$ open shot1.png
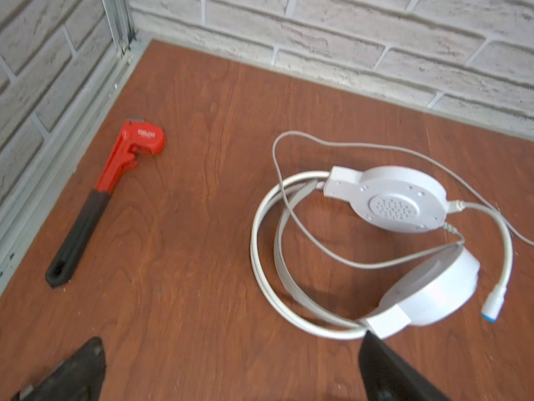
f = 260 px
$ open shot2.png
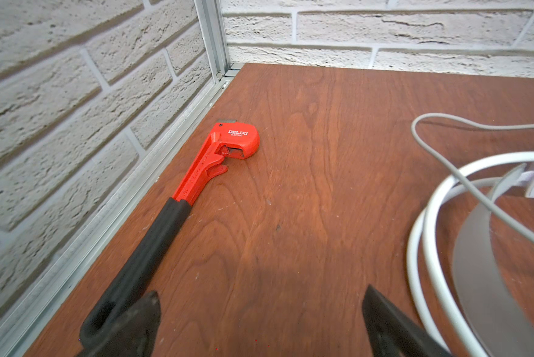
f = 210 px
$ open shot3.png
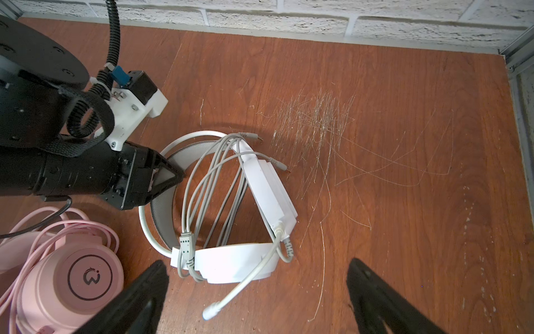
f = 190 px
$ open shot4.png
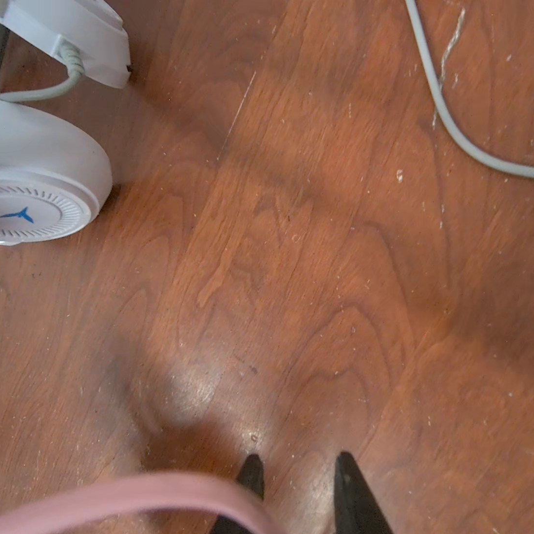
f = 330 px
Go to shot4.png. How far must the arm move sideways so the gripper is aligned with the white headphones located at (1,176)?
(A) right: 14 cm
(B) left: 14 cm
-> (B) left: 14 cm
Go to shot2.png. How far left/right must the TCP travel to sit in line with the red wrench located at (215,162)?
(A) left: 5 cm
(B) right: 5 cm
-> (A) left: 5 cm
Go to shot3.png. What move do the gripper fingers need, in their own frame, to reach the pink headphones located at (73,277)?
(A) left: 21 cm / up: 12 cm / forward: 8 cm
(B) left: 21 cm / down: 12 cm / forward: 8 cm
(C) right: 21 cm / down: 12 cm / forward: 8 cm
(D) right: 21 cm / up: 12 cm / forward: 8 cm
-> (B) left: 21 cm / down: 12 cm / forward: 8 cm
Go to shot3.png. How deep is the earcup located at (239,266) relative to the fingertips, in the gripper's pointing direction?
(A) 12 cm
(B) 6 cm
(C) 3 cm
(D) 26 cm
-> (B) 6 cm
